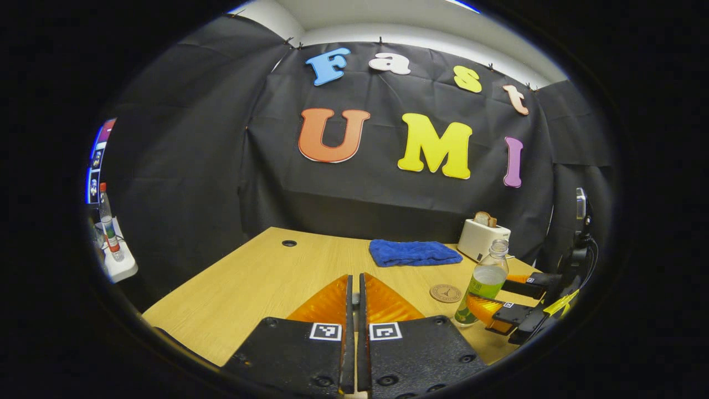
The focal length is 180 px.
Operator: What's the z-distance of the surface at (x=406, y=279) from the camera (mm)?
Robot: Approximately 431 millimeters.
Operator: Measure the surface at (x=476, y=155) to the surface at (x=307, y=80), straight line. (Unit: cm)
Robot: It comes to 94.9 centimeters.
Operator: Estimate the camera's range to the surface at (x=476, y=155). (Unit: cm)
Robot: Roughly 64.8 centimeters.
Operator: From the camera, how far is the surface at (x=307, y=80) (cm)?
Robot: Roughly 69.8 centimeters from the viewpoint.
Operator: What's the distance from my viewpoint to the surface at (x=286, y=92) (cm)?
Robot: Maybe 68.4 centimeters.
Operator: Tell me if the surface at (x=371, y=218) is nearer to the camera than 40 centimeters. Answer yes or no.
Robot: No.
